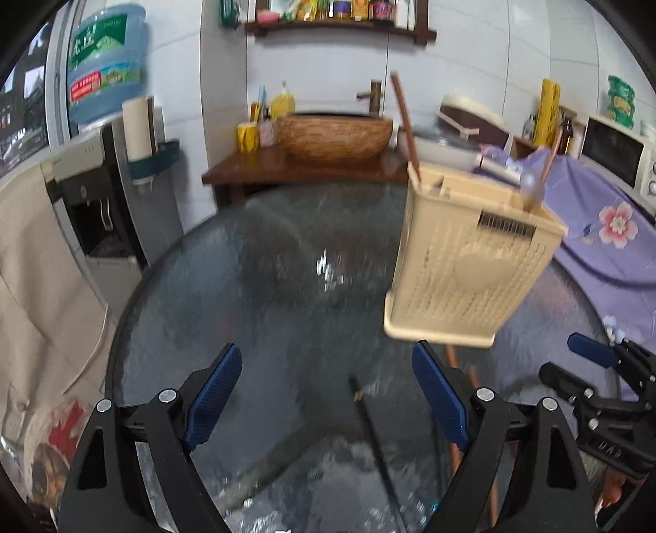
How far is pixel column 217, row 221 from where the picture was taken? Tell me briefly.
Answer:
Looking through the camera, pixel column 217, row 221 is about 424 mm away.
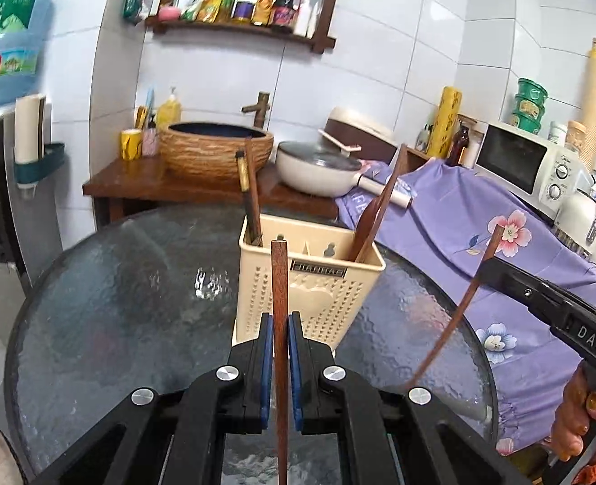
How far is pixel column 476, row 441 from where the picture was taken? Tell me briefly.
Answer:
Looking through the camera, pixel column 476, row 441 is about 45 mm away.
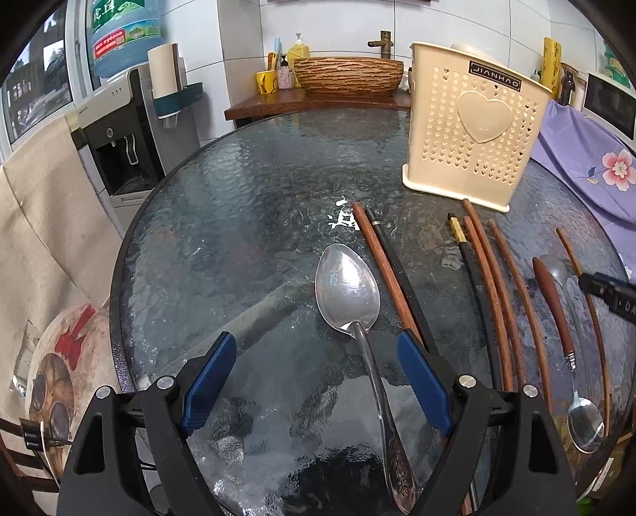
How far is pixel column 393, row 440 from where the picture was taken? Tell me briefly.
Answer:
Looking through the camera, pixel column 393, row 440 is about 93 mm away.
